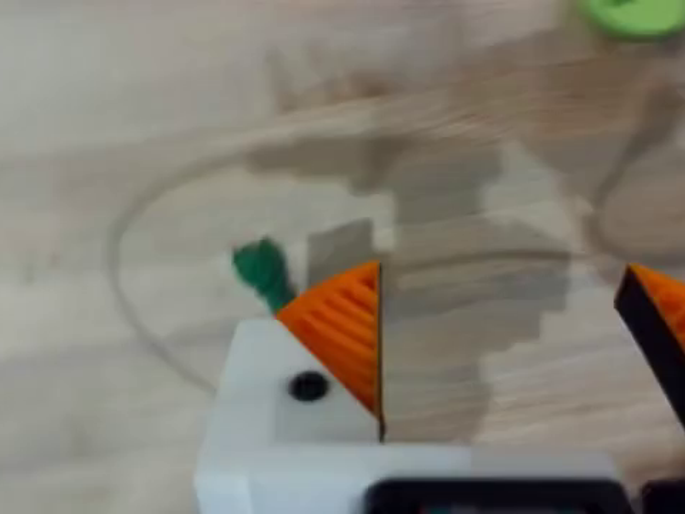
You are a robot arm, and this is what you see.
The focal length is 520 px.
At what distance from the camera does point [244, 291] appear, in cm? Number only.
37.8
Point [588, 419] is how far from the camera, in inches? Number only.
15.0
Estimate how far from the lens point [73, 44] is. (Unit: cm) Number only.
36.5
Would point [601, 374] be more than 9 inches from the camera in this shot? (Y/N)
Y.
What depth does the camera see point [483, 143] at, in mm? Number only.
365
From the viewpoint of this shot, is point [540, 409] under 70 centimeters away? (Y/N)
Y.
